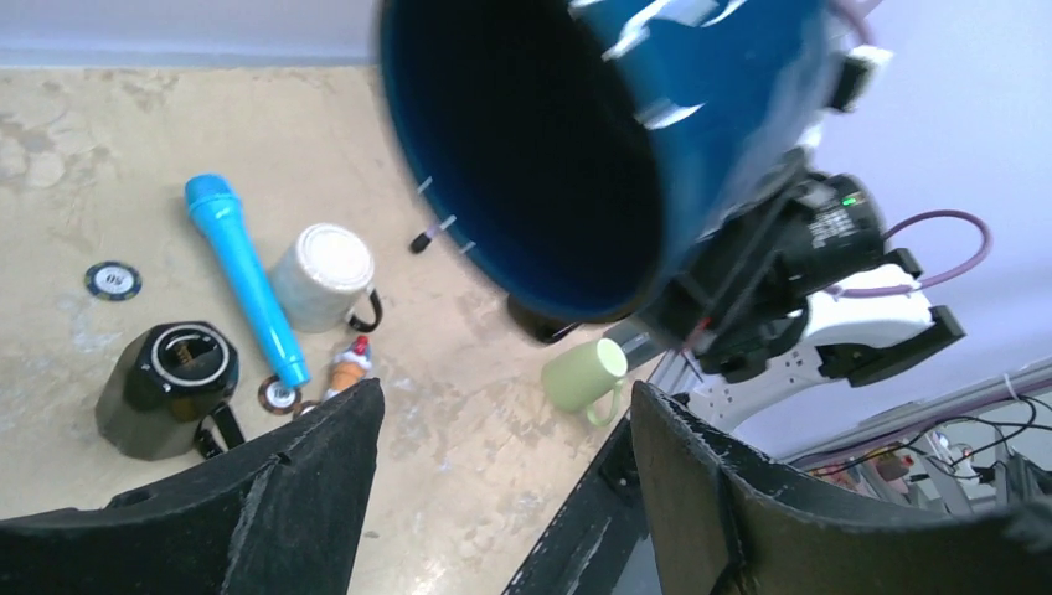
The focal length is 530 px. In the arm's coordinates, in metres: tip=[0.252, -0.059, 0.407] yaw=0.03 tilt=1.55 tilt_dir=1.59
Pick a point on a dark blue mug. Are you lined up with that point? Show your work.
Dark blue mug: at (601, 118)
Going straight down, the gripper lands at: (505, 389)
Offset right in the picture ≈ -0.004 m
Offset up in the picture ≈ 0.068 m
Picture right, in the arm's axes = (cos(yaw), sin(yaw)) = (cos(0.03), sin(0.03)) = (1.000, 0.030)
Picture up, in the arm's axes = (-sin(yaw), cos(yaw)) = (-0.030, 1.000)
Move = offset right · picture right + offset up · picture up = -0.004 · (1.000, 0.030) + 0.068 · (-0.030, 1.000) = (-0.006, 0.068) m
Target = tip + move = (0.252, -0.059) + (-0.006, 0.068) = (0.246, 0.009) m
Length of the move = √((-0.006)² + 0.068²) = 0.068 m
Lined up (within 0.02 m)? 0.068 ≥ 0.02, so no
